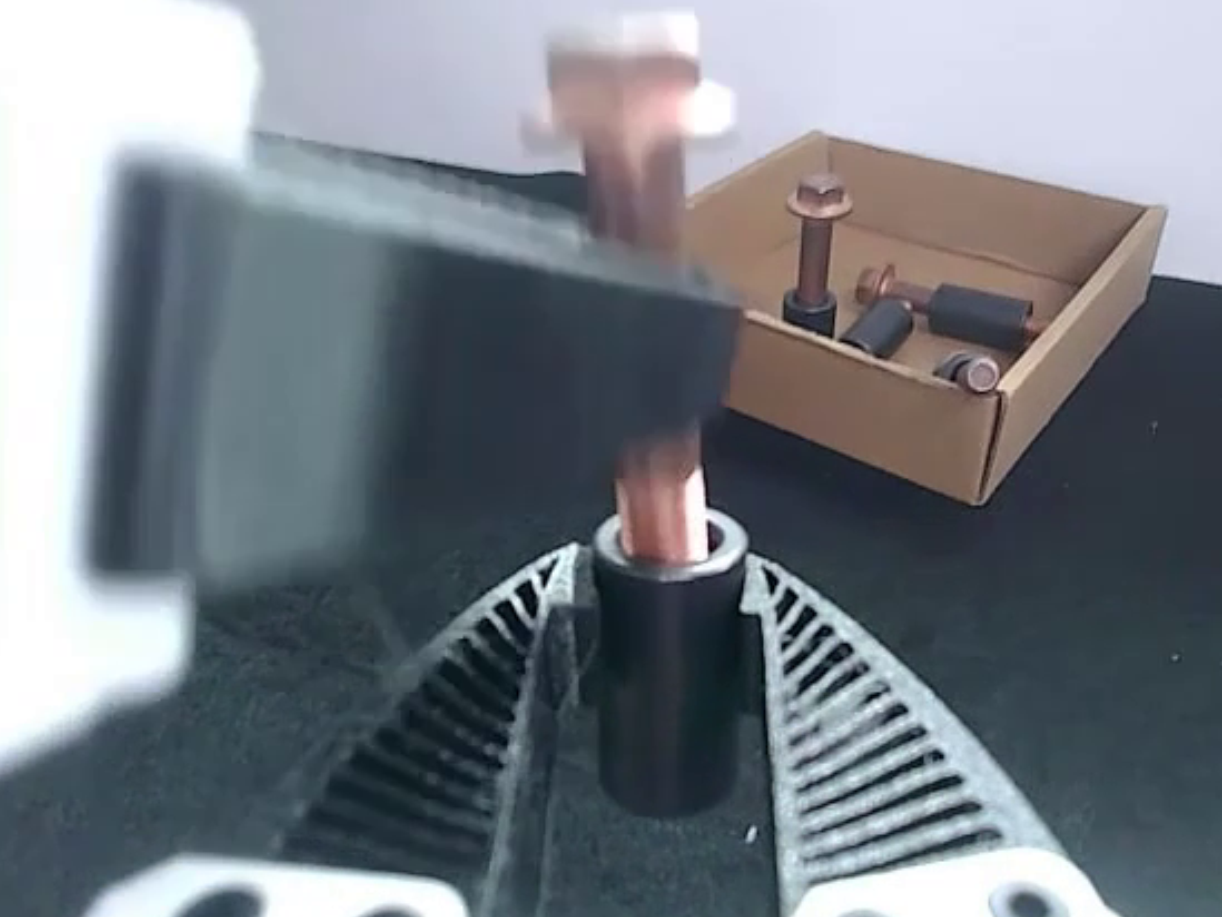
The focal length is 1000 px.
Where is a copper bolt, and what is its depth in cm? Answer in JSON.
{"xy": [820, 199], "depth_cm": 30.5}
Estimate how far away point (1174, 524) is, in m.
0.295
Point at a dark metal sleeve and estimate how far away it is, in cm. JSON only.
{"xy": [673, 622], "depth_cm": 12.1}
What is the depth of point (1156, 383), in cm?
35.9
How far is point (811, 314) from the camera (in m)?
0.327
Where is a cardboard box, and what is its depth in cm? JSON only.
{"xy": [1073, 252], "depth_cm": 40.2}
